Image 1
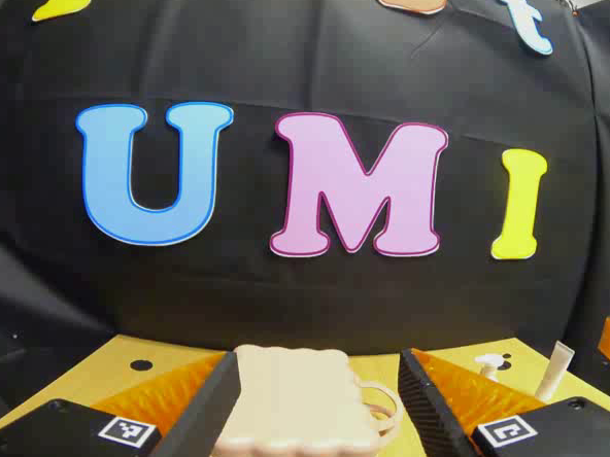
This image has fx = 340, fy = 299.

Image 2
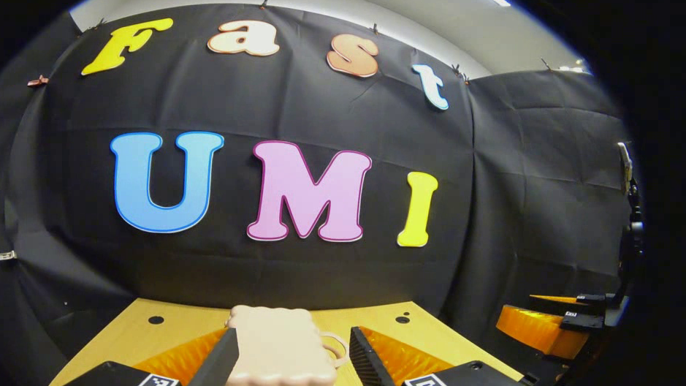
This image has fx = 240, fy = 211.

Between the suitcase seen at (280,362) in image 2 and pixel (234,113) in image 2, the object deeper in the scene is pixel (234,113) in image 2.
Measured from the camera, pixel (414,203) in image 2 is 0.894 m away.
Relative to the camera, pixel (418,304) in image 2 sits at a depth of 0.920 m.
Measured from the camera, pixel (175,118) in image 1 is 0.596 m away.
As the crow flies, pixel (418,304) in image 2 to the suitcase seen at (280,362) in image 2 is 0.773 m.
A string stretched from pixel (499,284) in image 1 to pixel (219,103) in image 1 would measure 0.825 m.
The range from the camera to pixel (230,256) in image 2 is 0.602 m.
